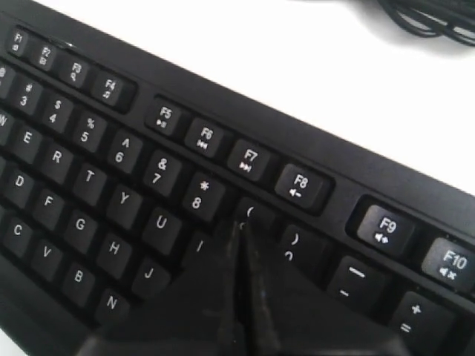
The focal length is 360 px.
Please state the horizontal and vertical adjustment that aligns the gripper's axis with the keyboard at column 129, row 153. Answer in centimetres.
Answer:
4.4 cm left / 2.6 cm up
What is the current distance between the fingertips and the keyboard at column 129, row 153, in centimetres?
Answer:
6.2 cm
